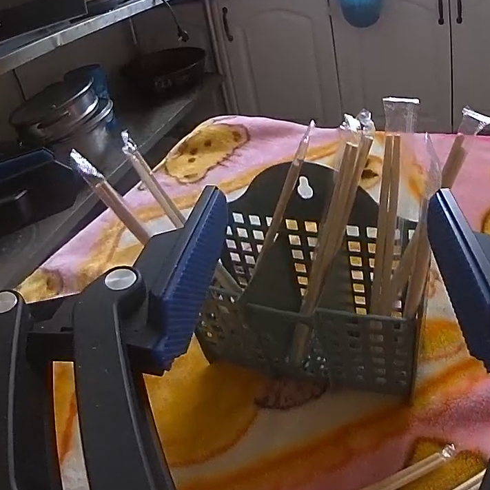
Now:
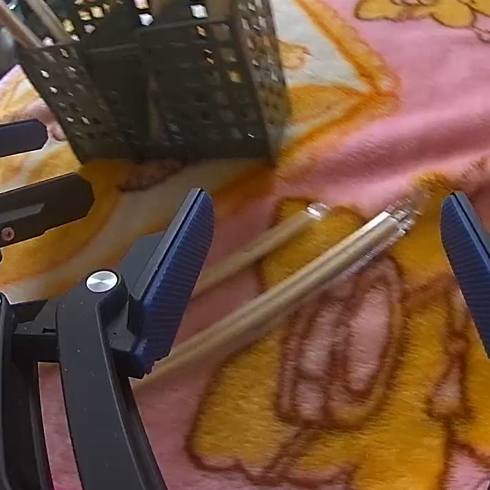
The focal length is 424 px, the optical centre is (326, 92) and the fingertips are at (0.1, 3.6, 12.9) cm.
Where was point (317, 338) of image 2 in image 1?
out of view
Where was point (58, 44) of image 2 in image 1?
[220, 290]
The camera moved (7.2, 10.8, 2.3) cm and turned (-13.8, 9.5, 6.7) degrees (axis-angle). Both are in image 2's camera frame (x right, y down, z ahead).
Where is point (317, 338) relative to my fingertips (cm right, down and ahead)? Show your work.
In image 1: out of view, so can't triangulate
Estimated depth ≈ 17.4 cm
Right of the camera ≈ -0.4 cm
Down from the camera ≈ 11.5 cm
Offset = (right, down, depth) - fingertips = (-0.4, 11.5, 17.4) - (0.1, 3.6, 12.9) = (-0.5, 7.9, 4.5) cm
Between the fingers? no
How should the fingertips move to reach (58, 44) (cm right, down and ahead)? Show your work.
In image 1: (220, 290)
Lens distortion: too large to triangulate
Estimated depth ≈ 23.3 cm
Right of the camera ≈ -17.3 cm
Down from the camera ≈ -3.1 cm
Offset = (right, down, depth) - fingertips = (-17.3, -3.1, 23.3) - (0.1, 3.6, 12.9) = (-17.4, -6.7, 10.4) cm
Between the fingers? no
